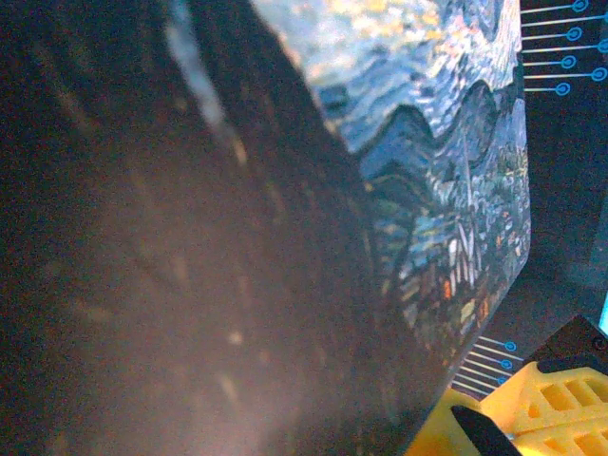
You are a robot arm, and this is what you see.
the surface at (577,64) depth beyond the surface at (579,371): 14.6 inches
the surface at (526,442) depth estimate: 4.9 inches
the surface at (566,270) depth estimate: 22.7 inches
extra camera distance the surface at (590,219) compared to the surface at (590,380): 15.6 inches
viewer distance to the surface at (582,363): 6.2 inches
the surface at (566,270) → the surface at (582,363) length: 20.1 inches
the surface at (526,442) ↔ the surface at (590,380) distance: 1.9 inches
